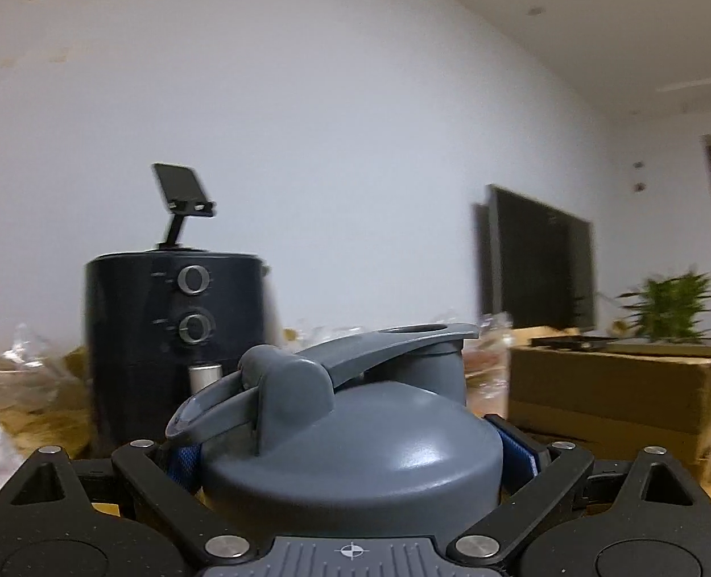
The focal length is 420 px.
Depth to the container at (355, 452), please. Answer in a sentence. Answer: It's 9.0 cm away.
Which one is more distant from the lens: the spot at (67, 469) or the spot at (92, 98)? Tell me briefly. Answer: Probably the spot at (92, 98).
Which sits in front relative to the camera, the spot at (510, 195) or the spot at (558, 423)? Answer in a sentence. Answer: The spot at (558, 423) is closer.
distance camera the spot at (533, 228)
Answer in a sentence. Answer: I'd estimate 162.6 cm.
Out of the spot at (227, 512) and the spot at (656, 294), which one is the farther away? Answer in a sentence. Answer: The spot at (656, 294) is deeper.
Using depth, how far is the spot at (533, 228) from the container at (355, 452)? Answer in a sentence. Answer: It comes to 172.4 cm.
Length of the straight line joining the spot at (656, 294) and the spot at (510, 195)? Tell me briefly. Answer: Around 84.9 cm, point to point.
